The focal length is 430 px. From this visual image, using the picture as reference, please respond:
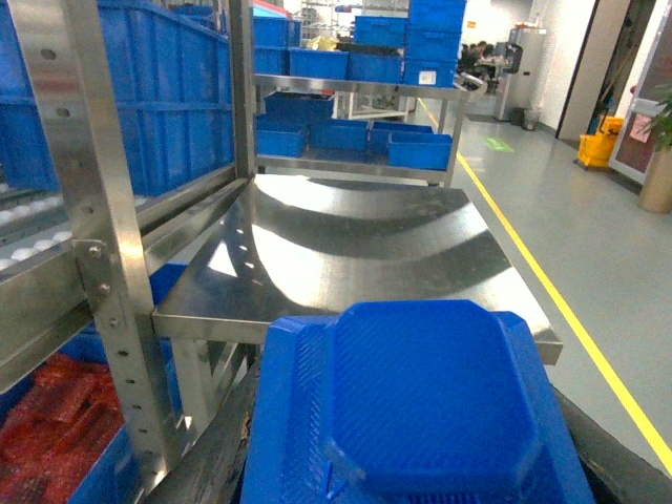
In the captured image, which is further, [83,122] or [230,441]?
[83,122]

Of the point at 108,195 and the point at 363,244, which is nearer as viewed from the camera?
the point at 108,195

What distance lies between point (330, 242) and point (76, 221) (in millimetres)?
425

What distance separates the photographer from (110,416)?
885 mm

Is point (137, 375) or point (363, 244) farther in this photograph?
point (363, 244)

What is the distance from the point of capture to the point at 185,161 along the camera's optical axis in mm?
878

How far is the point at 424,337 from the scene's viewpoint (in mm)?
70

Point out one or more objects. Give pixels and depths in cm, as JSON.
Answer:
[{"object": "table", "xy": [357, 253], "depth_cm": 75.1}]

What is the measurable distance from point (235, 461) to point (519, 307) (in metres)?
0.619

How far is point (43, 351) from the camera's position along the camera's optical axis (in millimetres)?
436

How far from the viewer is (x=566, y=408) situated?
0.252 ft

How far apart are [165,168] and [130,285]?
15.02 inches

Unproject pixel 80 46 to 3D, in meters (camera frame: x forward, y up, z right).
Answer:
(0.378, 0.193, -0.236)

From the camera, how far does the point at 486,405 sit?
0.064 m

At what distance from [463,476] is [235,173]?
3.609ft

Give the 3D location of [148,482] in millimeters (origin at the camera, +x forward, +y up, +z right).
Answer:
(661, -346, -308)

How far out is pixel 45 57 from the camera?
1.229 ft

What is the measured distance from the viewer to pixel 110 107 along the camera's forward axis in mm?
427
